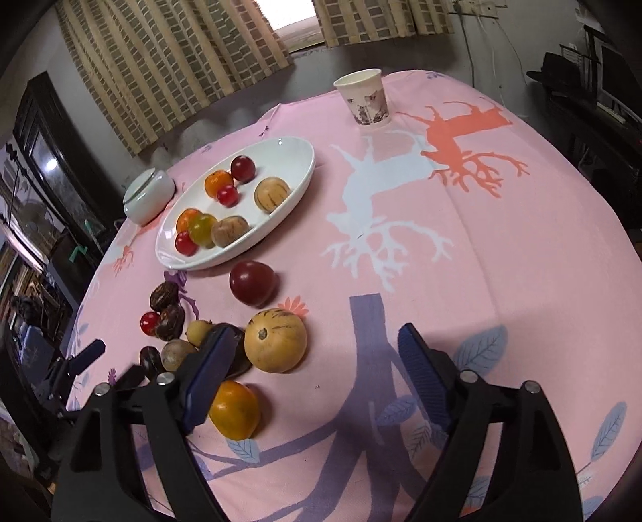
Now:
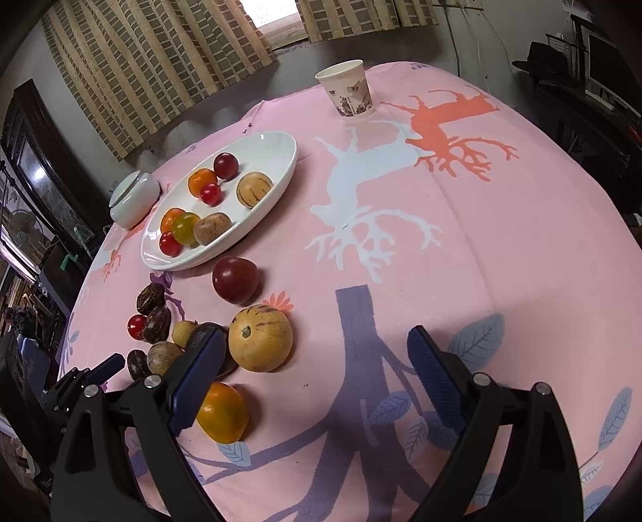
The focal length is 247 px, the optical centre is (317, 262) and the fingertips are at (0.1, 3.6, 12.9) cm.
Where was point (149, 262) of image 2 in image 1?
[163, 260]
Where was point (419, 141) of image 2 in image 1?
[433, 153]
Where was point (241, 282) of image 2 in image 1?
[258, 286]
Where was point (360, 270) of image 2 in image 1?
[373, 278]
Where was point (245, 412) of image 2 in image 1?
[257, 411]
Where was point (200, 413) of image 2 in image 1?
[212, 410]
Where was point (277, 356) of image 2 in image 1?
[291, 358]
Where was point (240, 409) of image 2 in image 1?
[253, 408]
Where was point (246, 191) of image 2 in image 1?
[264, 196]
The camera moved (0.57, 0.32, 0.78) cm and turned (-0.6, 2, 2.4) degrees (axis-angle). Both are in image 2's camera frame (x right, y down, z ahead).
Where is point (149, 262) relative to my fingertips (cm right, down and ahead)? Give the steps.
In image 1: (163, 260)
Lens distortion: too large to triangulate
Depth ≈ 24.9 cm
Right of the camera ≈ -20.5 cm
Down from the camera ≈ 0.0 cm
Offset = (right, down, depth) - fingertips = (-20.5, 0.0, 24.9) - (0.1, 3.6, 12.9) = (-20.6, -3.6, 12.0) cm
Between the fingers? no
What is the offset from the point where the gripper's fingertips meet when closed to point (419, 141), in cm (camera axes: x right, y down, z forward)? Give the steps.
In image 1: (433, 153)
Lens distortion: too large to triangulate
Depth ≈ 22.9 cm
Right of the camera ≈ 11.0 cm
Down from the camera ≈ -13.2 cm
Offset = (right, down, depth) - fingertips = (11.0, -13.2, 22.9) - (0.1, 3.6, 12.9) = (10.9, -16.8, 10.0) cm
Between the fingers? no
